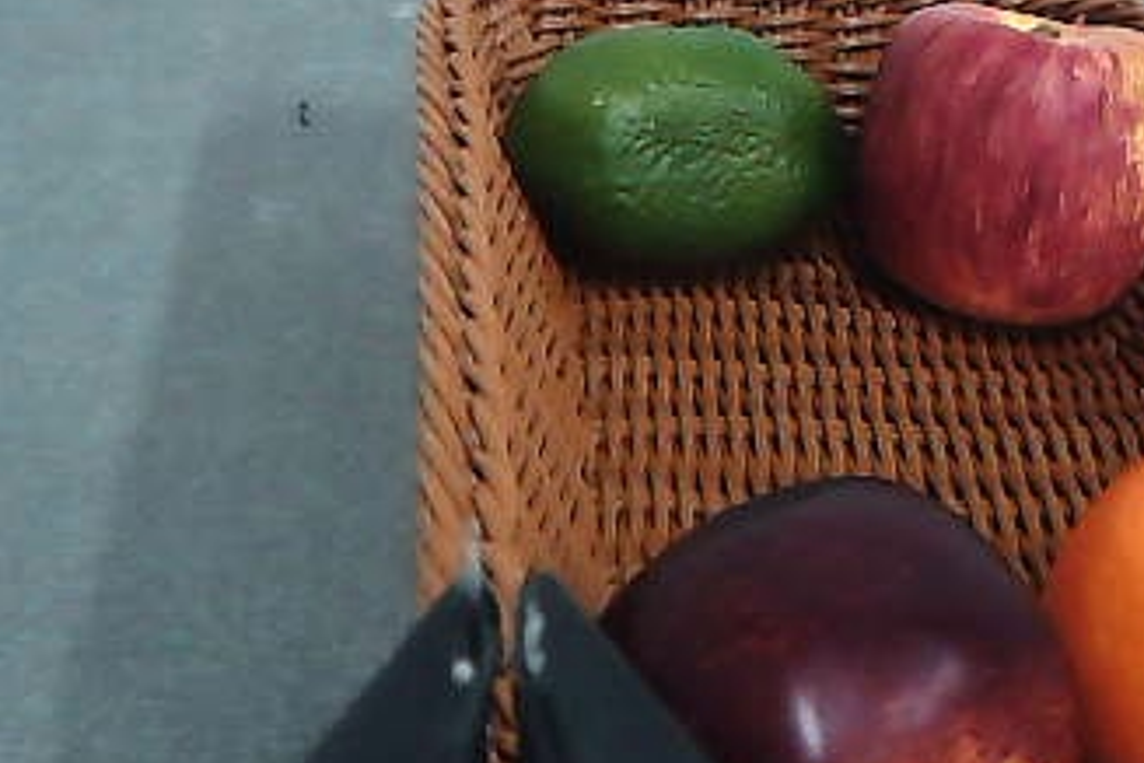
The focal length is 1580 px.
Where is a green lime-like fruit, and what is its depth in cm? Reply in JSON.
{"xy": [680, 145], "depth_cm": 35.6}
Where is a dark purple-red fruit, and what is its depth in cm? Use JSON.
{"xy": [855, 687], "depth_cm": 20.2}
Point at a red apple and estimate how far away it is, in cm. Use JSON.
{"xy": [1023, 159], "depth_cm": 33.9}
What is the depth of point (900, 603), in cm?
21.0
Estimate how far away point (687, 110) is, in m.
0.357
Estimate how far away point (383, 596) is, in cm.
30.5
